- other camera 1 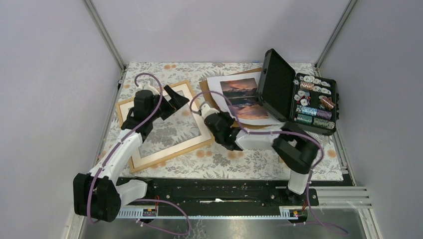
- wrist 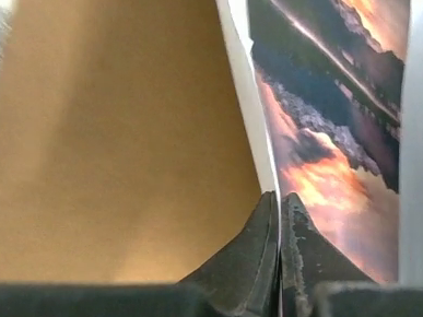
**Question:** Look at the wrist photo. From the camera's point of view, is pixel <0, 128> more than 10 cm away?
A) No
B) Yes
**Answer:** B

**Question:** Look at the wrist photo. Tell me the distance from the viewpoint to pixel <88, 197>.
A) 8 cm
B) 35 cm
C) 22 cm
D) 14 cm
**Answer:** C

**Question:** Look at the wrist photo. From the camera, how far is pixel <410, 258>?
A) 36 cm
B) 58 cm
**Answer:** A

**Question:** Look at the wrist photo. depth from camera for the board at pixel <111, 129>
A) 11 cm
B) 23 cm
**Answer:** B

